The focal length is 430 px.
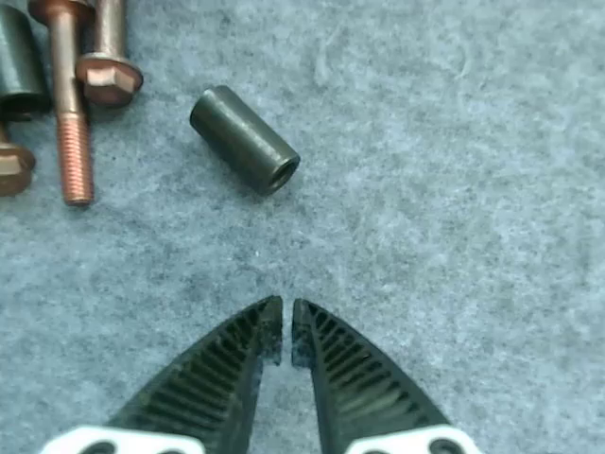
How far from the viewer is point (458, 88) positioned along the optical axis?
0.147 meters

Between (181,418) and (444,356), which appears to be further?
(444,356)

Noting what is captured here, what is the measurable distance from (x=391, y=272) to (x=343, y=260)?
0.053 ft

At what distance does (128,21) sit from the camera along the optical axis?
0.154m

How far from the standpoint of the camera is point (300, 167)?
0.144 m

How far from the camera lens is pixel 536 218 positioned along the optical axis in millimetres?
141

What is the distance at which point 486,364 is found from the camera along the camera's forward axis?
134mm

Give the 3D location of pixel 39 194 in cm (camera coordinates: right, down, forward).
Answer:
(-9.3, -1.1, 14.5)

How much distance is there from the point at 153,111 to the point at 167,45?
0.97 inches

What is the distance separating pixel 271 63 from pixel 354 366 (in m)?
0.106

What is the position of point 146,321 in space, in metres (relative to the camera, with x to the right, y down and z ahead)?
(-0.054, 0.030, 0.138)

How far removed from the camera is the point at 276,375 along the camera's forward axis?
13.5 cm

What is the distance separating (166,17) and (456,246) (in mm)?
129

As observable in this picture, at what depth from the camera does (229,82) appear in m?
0.149

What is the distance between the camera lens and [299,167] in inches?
5.66

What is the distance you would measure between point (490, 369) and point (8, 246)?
0.162m

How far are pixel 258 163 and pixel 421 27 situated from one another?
0.254ft

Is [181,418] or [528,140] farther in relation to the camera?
[528,140]

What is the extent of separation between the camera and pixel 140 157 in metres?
0.146

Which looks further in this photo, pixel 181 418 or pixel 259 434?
pixel 259 434

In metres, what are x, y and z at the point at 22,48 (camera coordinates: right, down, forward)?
(-0.096, -0.059, 0.139)
